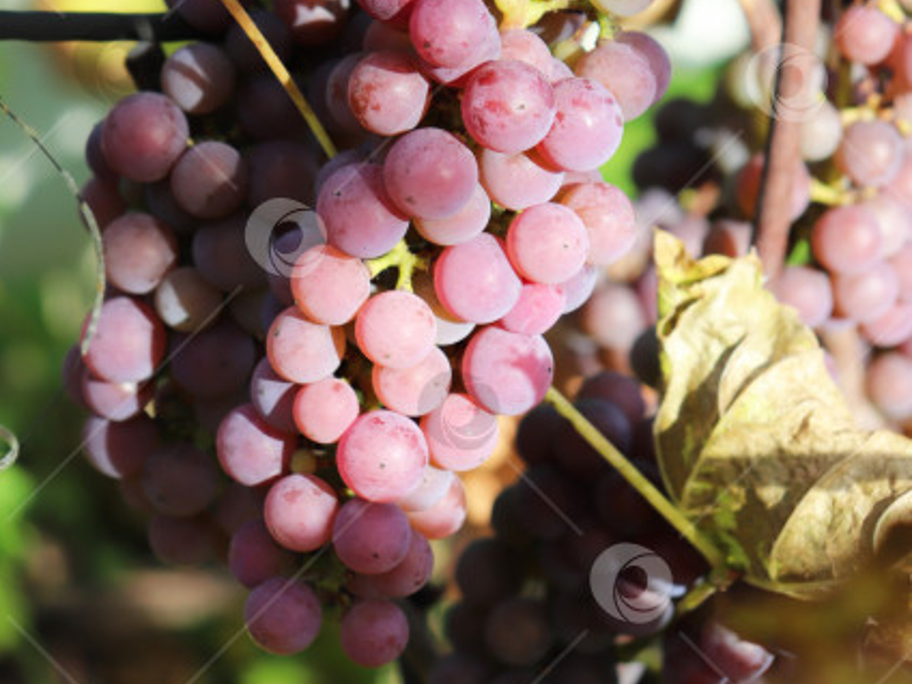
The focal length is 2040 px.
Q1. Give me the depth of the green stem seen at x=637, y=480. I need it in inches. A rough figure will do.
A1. 15 inches.

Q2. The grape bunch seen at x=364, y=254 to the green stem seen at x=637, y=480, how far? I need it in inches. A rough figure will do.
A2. 3 inches.

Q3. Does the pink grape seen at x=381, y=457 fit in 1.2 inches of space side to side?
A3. Yes.

